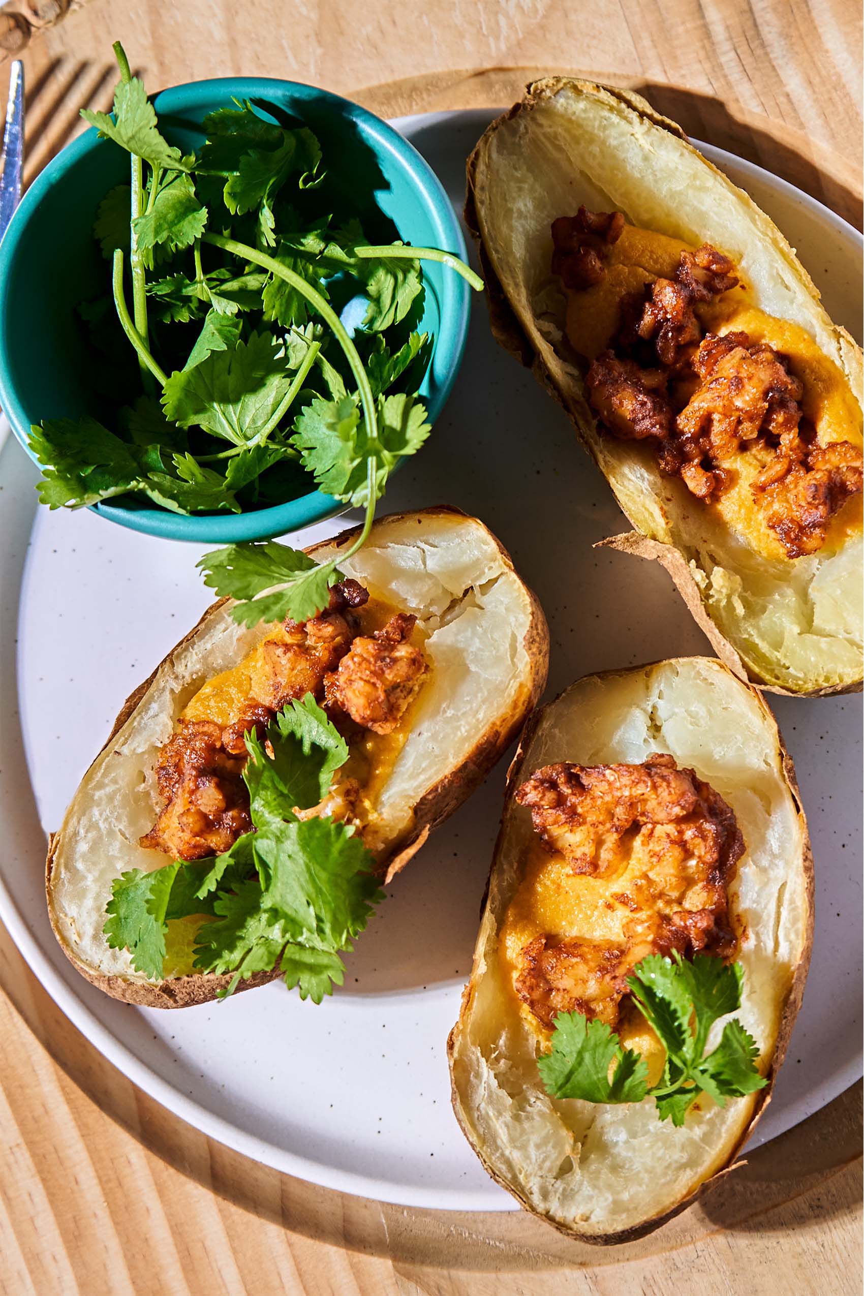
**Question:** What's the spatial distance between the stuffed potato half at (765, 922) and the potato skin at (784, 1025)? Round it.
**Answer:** Around 2 cm.

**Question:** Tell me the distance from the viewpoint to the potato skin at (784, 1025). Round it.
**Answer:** Roughly 26 cm from the viewpoint.

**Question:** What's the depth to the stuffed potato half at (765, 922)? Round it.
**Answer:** It's about 26 cm away.

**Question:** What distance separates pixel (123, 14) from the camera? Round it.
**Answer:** Roughly 30 cm.

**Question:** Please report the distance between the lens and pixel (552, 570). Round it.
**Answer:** About 29 cm from the camera.

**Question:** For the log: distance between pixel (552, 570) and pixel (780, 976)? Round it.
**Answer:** 10 cm or so.

